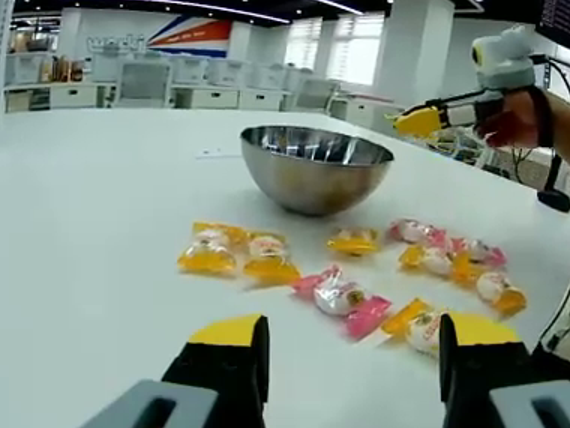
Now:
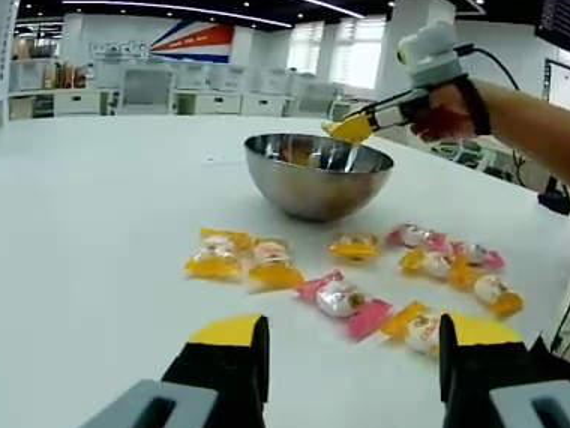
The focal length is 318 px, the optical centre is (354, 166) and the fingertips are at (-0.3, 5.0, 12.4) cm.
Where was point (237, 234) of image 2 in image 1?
[231, 228]
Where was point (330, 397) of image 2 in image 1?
[329, 399]
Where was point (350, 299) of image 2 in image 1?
[348, 296]
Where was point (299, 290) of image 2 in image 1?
[296, 287]
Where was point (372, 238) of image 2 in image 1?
[371, 233]
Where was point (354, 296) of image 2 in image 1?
[353, 293]
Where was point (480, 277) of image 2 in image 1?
[483, 274]
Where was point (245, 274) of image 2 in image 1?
[239, 269]
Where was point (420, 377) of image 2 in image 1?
[421, 377]
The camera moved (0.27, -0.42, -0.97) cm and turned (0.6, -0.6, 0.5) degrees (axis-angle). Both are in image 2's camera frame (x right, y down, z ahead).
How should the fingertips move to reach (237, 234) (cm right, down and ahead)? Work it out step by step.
In image 1: (231, 228)
Lens distortion: small
Corrected for the turn = (231, 228) rotated by (-0.6, 0.6, -0.5) degrees = (235, 232)
Shift in x = 235 - 237 = -2 px, too small to triangulate
Depth ≈ 31.1 cm
Right of the camera ≈ -12.3 cm
Down from the camera ≈ 7.1 cm
Offset = (right, down, depth) - fingertips = (-12.3, 7.1, 31.1) - (-0.3, 5.0, 12.4) = (-12.0, 2.1, 18.7) cm
Between the fingers? no
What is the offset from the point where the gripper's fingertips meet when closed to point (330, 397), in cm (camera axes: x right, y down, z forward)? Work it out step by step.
In image 1: (329, 399)
Lens distortion: too large to triangulate
Depth ≈ 15.9 cm
Right of the camera ≈ -1.5 cm
Down from the camera ≈ 14.4 cm
Offset = (right, down, depth) - fingertips = (-1.5, 14.4, 15.9) - (-0.3, 5.0, 12.4) = (-1.2, 9.4, 3.5) cm
Between the fingers? no
